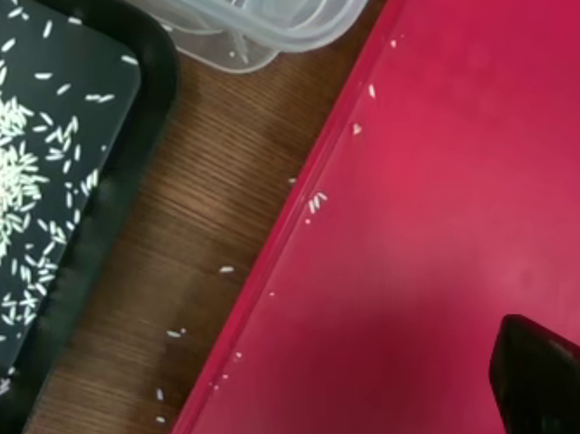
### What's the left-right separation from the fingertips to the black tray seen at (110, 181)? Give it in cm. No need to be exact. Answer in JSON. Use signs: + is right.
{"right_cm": -5}

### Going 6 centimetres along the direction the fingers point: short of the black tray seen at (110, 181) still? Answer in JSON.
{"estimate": true}

